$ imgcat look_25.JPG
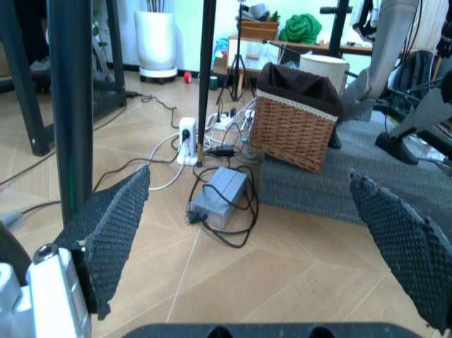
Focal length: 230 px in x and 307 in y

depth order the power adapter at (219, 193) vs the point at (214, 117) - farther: point at (214, 117)
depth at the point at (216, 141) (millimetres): 1344
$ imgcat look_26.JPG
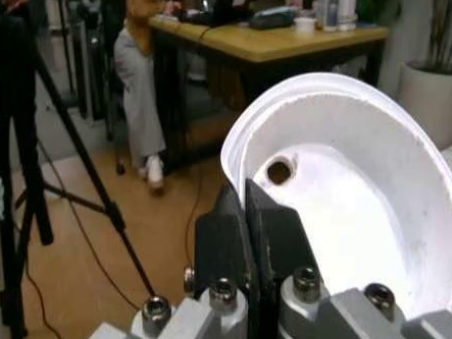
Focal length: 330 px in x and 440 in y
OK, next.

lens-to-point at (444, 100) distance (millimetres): 2005
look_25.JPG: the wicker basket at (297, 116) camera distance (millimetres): 843
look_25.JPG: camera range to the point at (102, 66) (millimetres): 1716
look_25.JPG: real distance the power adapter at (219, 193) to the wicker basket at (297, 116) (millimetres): 355
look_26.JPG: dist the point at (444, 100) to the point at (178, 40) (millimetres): 1554
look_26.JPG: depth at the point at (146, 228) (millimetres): 1706
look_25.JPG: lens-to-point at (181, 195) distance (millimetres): 936
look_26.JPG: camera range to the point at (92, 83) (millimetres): 2566
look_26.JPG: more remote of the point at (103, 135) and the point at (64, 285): point at (103, 135)
